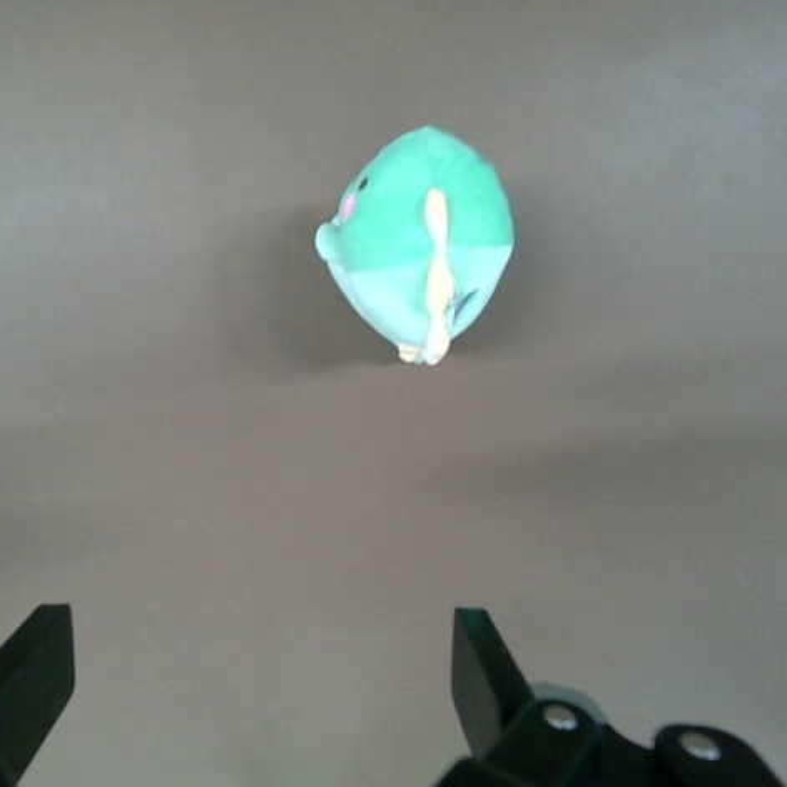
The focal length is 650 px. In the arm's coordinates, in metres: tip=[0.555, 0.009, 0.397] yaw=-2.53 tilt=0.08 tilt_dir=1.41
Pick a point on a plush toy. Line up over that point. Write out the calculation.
Plush toy: pixel (421, 244)
Going straight down, the gripper lands at: (320, 377)
Error right in the picture ≈ 0.063 m
Error up in the picture ≈ 0.102 m
Picture right, in the arm's axes = (cos(yaw), sin(yaw)) = (cos(-2.53), sin(-2.53)) = (-0.819, -0.574)
Picture up, in the arm's axes = (-sin(yaw), cos(yaw)) = (0.574, -0.819)
Move = error right × picture right + error up × picture up = 0.063 × (-0.819, -0.574) + 0.102 × (0.574, -0.819) = (0.007, -0.120) m
Goal = tip + move = (0.555, 0.009) + (0.007, -0.120) = (0.562, -0.111) m
Length of the move = √(0.007² + (-0.120)²) = 0.120 m
Lined up already (within 0.02 m)? 0.120 ≥ 0.02, so no
